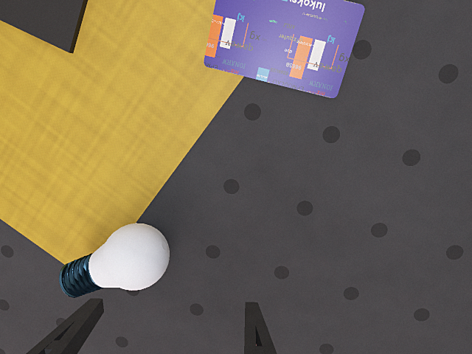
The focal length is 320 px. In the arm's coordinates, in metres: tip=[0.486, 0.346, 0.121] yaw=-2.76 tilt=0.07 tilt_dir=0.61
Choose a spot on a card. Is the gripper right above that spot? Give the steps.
Card: at (285, 41)
Where the gripper would land: (226, 188)
Error right in the picture: about 0.037 m
Error up in the picture: about 0.094 m
Picture right, in the arm's axes = (cos(yaw), sin(yaw)) = (cos(-2.76), sin(-2.76)) = (-0.928, -0.372)
Picture up, in the arm's axes = (-sin(yaw), cos(yaw)) = (0.372, -0.928)
Move = error right * picture right + error up * picture up = 0.037 * (-0.928, -0.372) + 0.094 * (0.372, -0.928) = (0.001, -0.101) m
Goal = tip + move = (0.486, 0.346) + (0.001, -0.101) = (0.487, 0.245) m
Distance to move = sqrt(0.001^2 + (-0.101)^2) = 0.101 m
Lined up (within 0.02 m)? 0.101 >= 0.02, so no
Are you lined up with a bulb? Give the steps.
Bulb: at (119, 262)
Where the gripper would land: (226, 188)
Error right in the picture: about -0.062 m
Error up in the picture: about -0.036 m
Picture right, in the arm's axes = (cos(yaw), sin(yaw)) = (cos(-2.76), sin(-2.76)) = (-0.928, -0.372)
Picture up, in the arm's axes = (-sin(yaw), cos(yaw)) = (0.372, -0.928)
Move = error right * picture right + error up * picture up = -0.062 * (-0.928, -0.372) + (-0.036) * (0.372, -0.928) = (0.044, 0.056) m
Goal = tip + move = (0.486, 0.346) + (0.044, 0.056) = (0.530, 0.402) m
Distance to move = sqrt(0.044^2 + 0.056^2) = 0.071 m
Lined up (within 0.02 m)? 0.071 >= 0.02, so no
